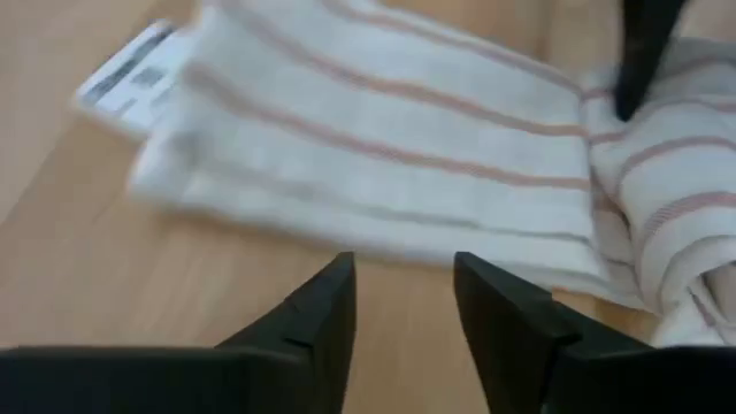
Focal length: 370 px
The camera's distance to the towel at 381,150 comes out to 6.9 inches.
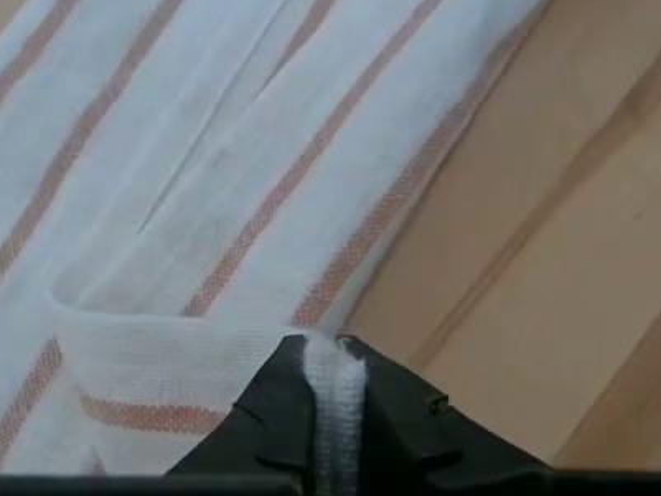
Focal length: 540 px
The camera's distance to the spot at 37,256 comes out to 6.5 inches.
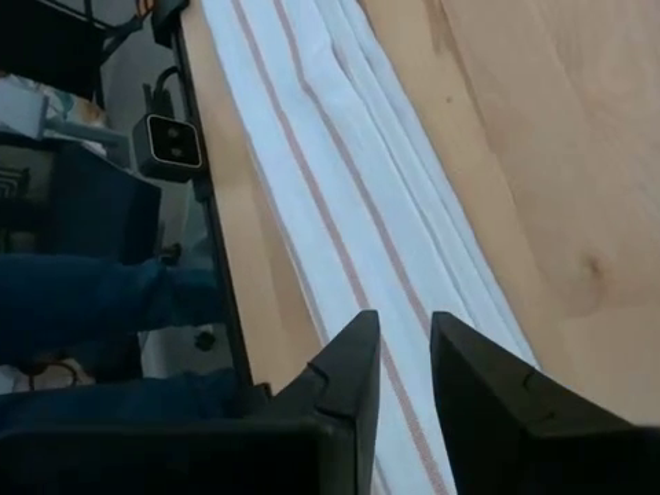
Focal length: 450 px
The camera's distance to the towel at 337,206 comes out to 12.2 inches.
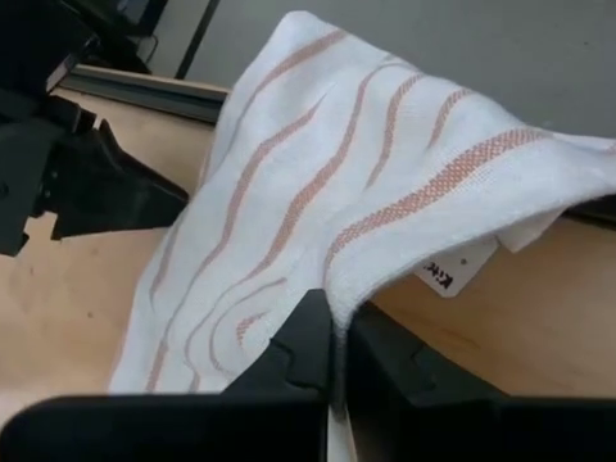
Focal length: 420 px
The camera's distance to the spot at 57,321 comes out to 13.3 inches.
